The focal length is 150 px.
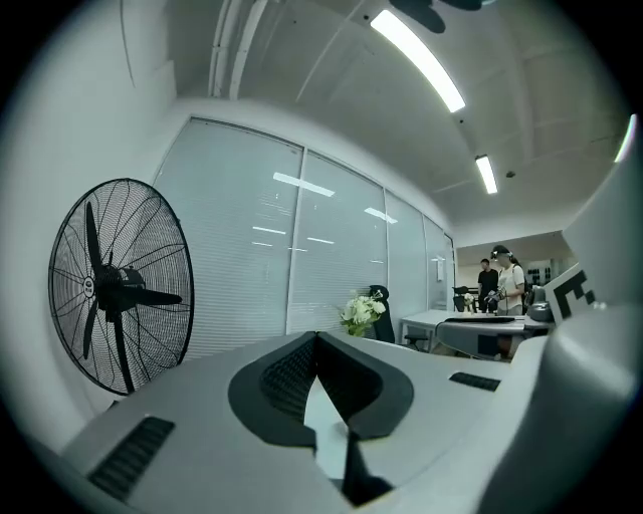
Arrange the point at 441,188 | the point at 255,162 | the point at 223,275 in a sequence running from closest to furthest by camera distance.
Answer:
the point at 223,275, the point at 255,162, the point at 441,188

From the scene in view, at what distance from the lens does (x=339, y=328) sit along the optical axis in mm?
1199

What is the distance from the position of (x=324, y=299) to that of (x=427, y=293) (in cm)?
192.1

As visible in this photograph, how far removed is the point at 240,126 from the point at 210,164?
1.511 feet

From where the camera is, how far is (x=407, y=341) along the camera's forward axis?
1.53 m

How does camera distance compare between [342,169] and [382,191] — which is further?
[382,191]

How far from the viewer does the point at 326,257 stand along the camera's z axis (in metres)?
1.22

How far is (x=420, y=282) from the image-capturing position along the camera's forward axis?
197.7 cm

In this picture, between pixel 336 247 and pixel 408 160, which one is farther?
pixel 408 160

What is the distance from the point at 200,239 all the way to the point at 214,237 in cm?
9.0

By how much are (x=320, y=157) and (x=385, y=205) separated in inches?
37.41

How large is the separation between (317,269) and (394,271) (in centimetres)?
100.9

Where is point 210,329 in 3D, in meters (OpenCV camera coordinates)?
(-0.673, 0.441, 0.761)

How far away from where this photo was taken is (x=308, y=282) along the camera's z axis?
3.673 feet

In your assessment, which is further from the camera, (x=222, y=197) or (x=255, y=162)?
(x=255, y=162)

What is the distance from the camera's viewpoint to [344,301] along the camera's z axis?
4.127 feet

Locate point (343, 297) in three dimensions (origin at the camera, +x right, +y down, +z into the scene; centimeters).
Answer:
(19.4, 33.7, 125.6)

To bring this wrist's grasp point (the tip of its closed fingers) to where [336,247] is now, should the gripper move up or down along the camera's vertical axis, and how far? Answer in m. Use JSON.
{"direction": "up", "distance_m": 0.144}

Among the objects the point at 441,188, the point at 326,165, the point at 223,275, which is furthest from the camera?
the point at 441,188

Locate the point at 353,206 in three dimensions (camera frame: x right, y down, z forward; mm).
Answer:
(327, -517, 1445)

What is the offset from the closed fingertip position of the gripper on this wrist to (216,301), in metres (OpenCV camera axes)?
(-0.642, 0.214, 0.695)

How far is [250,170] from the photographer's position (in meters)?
0.99

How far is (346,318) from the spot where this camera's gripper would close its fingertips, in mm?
406

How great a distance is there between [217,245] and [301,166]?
0.95 m

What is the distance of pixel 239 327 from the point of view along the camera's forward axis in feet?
2.79

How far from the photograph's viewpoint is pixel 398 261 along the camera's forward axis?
1721 millimetres

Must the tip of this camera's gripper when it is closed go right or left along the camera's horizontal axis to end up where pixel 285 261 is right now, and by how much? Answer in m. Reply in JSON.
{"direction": "left", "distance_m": 0.251}
